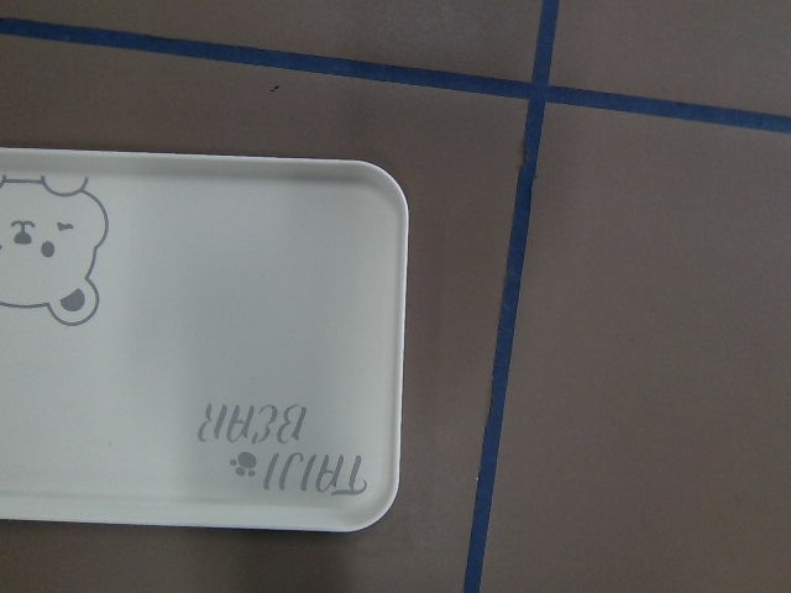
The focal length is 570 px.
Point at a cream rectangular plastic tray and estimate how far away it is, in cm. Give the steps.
Position in the image: (202, 308)
Endpoints: (191, 524), (205, 156)
Size in pixels = √((205 − 191)² + (524 − 156)²) = 368 px
Real size ≈ 22.6 cm
Depth = focal length × real size / size in pixels = 570 × 22.6 / 368 = 35.0 cm
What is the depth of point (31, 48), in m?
0.345
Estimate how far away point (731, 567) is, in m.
0.364
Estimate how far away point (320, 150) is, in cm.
35.0
